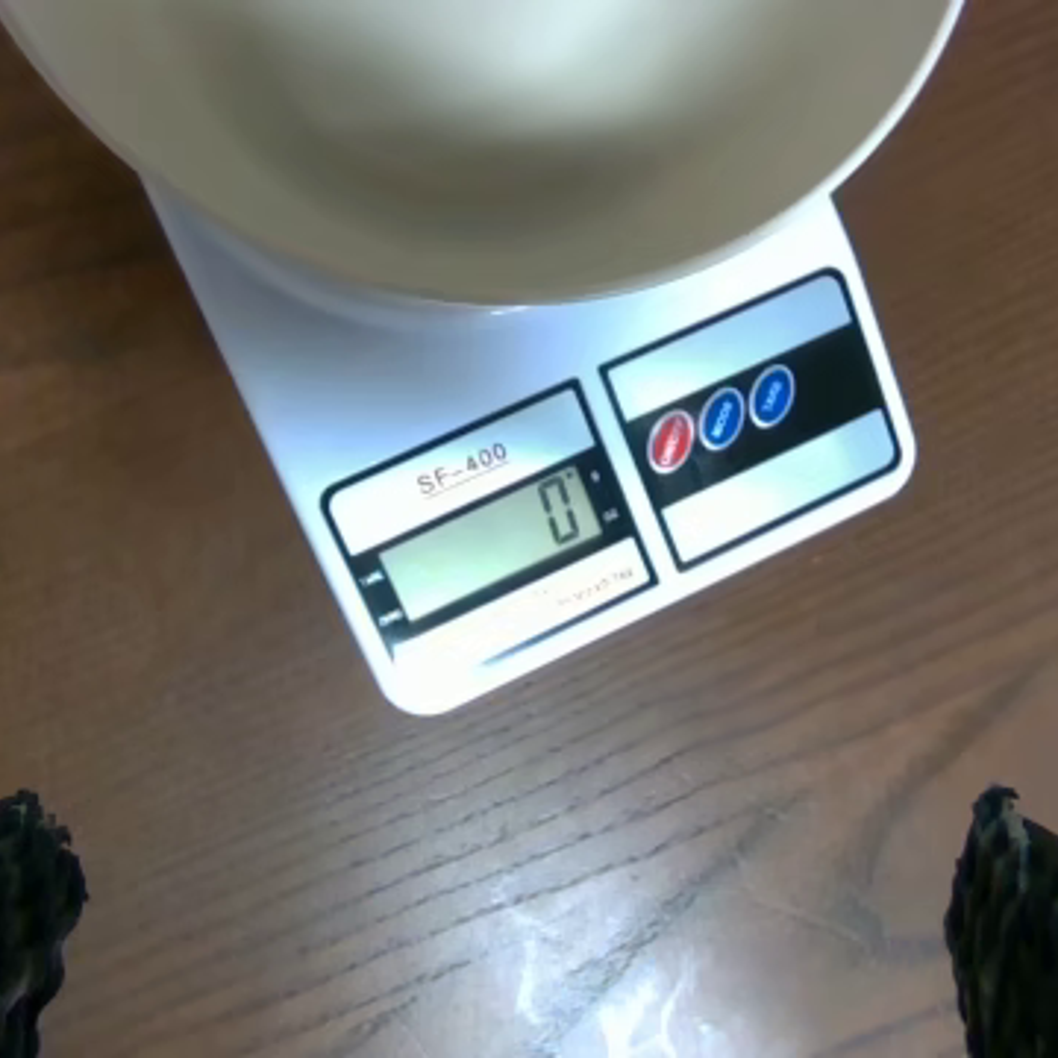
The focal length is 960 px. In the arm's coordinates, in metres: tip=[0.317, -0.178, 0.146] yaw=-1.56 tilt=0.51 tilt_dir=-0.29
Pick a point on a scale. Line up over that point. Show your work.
Scale: pixel (551, 459)
Spot straight below the gripper: (425, 682)
Offset right in the picture ≈ 0.030 m
Offset up in the picture ≈ 0.054 m
Picture right, in the arm's axes = (cos(yaw), sin(yaw)) = (cos(-1.56), sin(-1.56)) = (0.011, -1.000)
Picture up, in the arm's axes = (-sin(yaw), cos(yaw)) = (1.000, 0.011)
Move = offset right × picture right + offset up × picture up = 0.030 × (0.011, -1.000) + 0.054 × (1.000, 0.011) = (0.054, -0.029) m
New position = tip + move = (0.317, -0.178) + (0.054, -0.029) = (0.371, -0.207) m
Distance to move = √(0.054² + (-0.029)²) = 0.061 m
Lined up already (within 0.02 m)? 0.061 ≥ 0.02, so no
